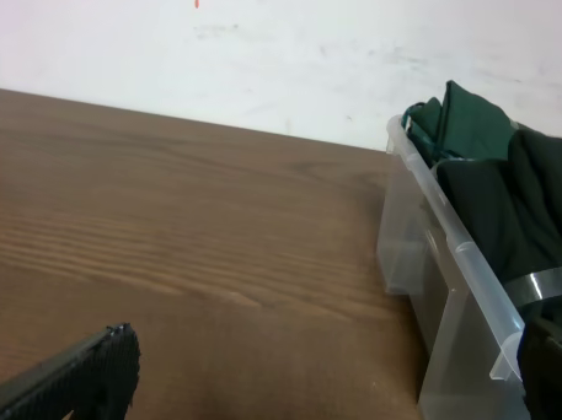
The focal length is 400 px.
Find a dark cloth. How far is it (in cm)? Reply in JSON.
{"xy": [463, 129], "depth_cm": 29.4}
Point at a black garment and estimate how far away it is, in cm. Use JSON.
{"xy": [551, 210], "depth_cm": 19.6}
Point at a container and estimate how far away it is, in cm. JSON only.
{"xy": [466, 334], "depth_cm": 20.6}
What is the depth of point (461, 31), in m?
0.528
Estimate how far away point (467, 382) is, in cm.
21.1
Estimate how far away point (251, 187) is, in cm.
47.4
